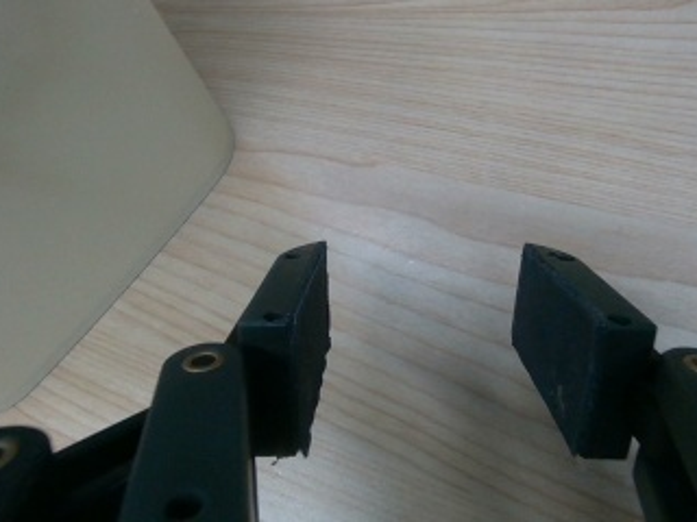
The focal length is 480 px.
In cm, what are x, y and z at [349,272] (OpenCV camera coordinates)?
(0.1, 0.4, 15.0)

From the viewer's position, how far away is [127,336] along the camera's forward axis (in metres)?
0.164

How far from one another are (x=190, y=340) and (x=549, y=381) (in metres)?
0.114

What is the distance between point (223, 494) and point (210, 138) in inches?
5.76

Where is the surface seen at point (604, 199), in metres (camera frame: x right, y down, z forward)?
(0.076, -0.019, 0.137)

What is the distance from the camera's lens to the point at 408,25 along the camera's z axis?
0.629ft

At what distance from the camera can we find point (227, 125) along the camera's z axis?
18.6cm

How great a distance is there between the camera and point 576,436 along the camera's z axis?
2.86 inches

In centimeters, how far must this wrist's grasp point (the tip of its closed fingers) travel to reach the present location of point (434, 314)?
2.8

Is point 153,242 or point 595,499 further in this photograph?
point 153,242

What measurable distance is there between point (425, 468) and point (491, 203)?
8.0 centimetres

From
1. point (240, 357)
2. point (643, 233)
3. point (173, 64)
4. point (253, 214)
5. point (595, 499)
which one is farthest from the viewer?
point (253, 214)

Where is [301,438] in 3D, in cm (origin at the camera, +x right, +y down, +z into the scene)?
(-0.8, 2.9, 7.8)

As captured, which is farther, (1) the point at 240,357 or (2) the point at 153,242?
(2) the point at 153,242

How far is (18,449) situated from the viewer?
0.186 feet

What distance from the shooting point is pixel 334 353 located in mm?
140

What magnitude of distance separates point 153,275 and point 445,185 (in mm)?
107

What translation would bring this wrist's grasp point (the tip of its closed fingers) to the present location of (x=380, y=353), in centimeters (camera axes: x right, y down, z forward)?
(-0.6, 2.0, 2.5)

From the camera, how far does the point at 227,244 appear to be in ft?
0.554

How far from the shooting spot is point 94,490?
0.064 metres

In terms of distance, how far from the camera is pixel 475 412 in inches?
4.81

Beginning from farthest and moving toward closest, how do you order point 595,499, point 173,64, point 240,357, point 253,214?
1. point 253,214
2. point 173,64
3. point 595,499
4. point 240,357

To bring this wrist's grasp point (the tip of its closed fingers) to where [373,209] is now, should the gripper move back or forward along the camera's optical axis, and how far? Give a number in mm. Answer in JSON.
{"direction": "forward", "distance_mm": 46}

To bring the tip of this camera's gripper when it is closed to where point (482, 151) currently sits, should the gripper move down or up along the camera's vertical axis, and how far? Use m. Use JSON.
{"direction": "up", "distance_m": 0.043}

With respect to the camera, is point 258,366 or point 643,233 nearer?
point 258,366

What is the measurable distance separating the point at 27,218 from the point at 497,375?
0.134 m

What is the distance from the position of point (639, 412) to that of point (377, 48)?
0.167 metres
